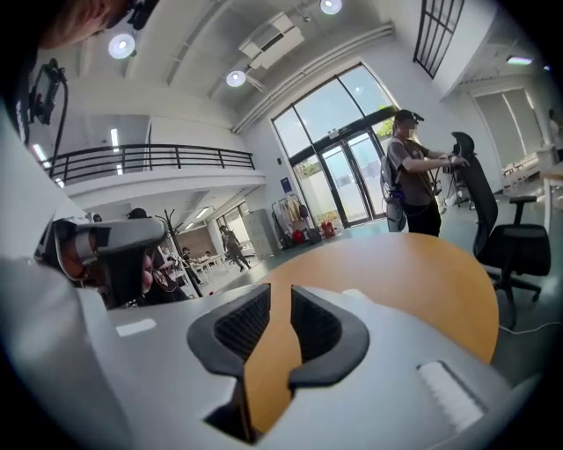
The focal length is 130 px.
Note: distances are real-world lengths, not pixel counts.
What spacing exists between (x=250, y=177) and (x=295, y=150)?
1584 millimetres

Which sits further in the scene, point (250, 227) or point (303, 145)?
point (250, 227)

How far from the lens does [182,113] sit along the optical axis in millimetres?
2628

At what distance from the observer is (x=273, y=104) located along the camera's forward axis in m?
3.378

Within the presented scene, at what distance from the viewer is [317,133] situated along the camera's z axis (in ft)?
10.699

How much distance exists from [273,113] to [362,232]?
4336 mm

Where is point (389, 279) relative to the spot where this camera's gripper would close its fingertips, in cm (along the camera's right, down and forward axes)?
(36.8, 14.3, 24.7)

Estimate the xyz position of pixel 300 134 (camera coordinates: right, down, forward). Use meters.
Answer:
(0.555, -2.588, 3.519)

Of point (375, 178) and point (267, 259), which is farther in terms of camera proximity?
point (267, 259)

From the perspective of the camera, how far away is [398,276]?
1.112 feet

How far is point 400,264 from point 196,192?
13.481ft

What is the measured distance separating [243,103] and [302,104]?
2.173m

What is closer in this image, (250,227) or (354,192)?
(354,192)

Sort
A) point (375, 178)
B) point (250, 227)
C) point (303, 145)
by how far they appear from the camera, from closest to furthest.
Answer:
point (375, 178), point (303, 145), point (250, 227)

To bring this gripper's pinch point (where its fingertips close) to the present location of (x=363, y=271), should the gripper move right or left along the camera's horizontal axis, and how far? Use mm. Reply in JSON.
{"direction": "right", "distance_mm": 336}

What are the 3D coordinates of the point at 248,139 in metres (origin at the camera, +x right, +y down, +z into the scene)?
(-1.185, -2.917, 4.231)

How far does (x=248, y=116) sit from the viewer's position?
11.621 ft

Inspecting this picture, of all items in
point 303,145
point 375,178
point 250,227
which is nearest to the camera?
point 375,178

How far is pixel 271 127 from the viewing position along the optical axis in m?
3.673

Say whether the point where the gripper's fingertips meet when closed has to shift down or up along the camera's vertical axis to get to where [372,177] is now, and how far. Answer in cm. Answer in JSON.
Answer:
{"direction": "up", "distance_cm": 111.7}

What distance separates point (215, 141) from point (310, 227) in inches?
152.29

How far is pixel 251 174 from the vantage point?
12.464ft

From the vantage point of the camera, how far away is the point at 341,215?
11.492 ft

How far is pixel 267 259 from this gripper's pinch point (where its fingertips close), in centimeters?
393.4

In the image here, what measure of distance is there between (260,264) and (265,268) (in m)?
0.412

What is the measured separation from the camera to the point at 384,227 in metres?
2.398

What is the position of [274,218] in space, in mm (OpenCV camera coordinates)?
(-219, -80, 4233)
